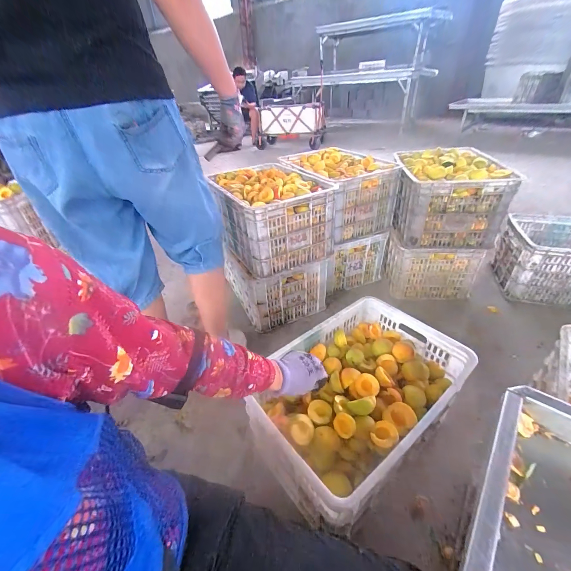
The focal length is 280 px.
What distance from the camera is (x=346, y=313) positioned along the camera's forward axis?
86.2 centimetres

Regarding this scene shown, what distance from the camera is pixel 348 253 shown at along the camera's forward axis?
1262 millimetres

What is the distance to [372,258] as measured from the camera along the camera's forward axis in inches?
52.68

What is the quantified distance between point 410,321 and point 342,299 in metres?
0.535

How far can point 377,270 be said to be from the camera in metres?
1.400

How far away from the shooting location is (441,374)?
79.6cm

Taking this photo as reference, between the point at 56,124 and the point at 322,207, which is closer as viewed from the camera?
the point at 56,124

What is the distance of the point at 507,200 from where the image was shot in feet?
3.274

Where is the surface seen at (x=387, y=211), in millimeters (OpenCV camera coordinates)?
(442, -322, 1217)

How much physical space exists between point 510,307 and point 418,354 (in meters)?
0.811

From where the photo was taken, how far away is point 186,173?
70.5cm

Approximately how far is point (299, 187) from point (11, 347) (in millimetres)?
966

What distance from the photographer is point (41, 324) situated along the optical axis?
159 millimetres

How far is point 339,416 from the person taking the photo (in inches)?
25.54

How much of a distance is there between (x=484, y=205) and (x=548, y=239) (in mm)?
686

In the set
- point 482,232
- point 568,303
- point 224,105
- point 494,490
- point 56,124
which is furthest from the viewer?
point 568,303

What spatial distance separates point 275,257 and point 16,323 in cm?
88.2

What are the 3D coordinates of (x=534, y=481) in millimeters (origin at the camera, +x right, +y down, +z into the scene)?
(331, 260, 372)

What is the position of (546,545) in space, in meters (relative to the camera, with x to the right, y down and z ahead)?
(0.304, 0.303, 0.326)

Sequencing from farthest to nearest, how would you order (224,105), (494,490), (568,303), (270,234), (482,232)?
1. (568,303)
2. (482,232)
3. (270,234)
4. (224,105)
5. (494,490)

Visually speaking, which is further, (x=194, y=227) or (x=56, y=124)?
(x=194, y=227)

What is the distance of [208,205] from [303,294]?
1.819ft

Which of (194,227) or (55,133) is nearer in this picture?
(55,133)
